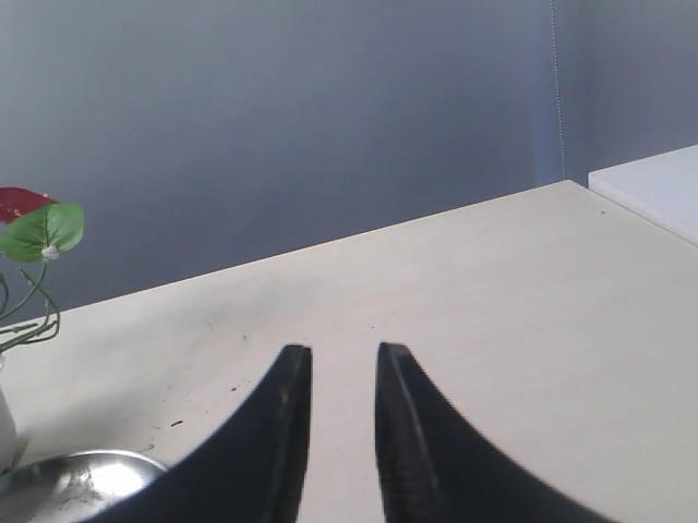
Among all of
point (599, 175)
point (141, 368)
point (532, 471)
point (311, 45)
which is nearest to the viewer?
point (532, 471)

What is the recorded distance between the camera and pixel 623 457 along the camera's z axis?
1.085ft

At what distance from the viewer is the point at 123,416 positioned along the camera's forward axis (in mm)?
470

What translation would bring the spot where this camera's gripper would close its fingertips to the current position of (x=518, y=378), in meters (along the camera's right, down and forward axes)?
(0.130, 0.073, 0.288)

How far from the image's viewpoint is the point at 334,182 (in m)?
0.923

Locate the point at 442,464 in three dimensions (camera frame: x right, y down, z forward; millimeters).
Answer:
(13, 30, 72)

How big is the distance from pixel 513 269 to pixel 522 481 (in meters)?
0.498

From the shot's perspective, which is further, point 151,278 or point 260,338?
point 151,278

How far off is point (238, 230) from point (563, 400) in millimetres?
662

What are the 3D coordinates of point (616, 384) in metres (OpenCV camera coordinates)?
(0.190, 0.102, 0.383)

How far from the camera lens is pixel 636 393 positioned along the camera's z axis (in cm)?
37.2

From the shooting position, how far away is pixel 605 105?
34.26 inches

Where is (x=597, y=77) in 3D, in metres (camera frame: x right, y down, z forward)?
(0.396, -0.256, 0.860)

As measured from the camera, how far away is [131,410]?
1.562 ft

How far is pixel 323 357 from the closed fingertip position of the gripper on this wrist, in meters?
0.369

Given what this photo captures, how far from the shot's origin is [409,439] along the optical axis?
0.081 meters

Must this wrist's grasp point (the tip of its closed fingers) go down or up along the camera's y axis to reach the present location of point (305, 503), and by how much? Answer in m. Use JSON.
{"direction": "down", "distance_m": 0.138}

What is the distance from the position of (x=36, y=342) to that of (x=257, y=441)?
666 mm

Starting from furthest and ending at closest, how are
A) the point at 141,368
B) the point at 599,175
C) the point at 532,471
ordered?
1. the point at 599,175
2. the point at 141,368
3. the point at 532,471

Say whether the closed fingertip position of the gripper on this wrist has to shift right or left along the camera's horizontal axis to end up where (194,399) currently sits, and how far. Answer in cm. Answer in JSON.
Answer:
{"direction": "left", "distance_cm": 13.2}

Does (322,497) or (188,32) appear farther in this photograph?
(188,32)

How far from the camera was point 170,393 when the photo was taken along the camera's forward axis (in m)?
0.484

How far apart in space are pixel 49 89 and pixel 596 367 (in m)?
0.819

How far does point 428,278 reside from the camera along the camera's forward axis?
0.566m

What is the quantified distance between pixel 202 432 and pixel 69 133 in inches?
23.82

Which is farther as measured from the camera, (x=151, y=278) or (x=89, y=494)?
(x=151, y=278)

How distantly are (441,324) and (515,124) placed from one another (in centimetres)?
54.8
